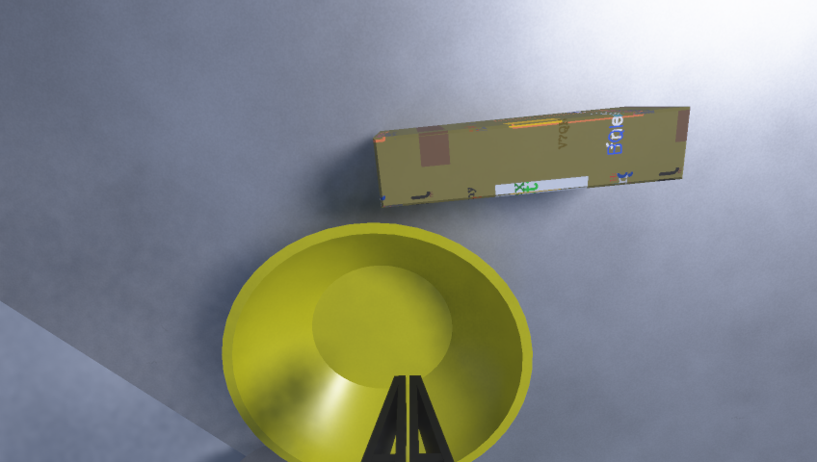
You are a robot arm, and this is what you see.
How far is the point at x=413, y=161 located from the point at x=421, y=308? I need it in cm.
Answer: 6.6 centimeters
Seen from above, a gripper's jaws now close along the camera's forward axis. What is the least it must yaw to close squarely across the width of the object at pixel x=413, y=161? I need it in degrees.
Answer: 6°
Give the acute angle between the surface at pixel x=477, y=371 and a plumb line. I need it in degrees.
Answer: 43°
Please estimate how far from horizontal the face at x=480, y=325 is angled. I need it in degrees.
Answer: 47°
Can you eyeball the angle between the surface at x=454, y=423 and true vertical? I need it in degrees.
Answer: 39°
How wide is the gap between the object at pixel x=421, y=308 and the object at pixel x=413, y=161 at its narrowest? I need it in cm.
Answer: 0.5 centimeters
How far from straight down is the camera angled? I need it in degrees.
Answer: 18°
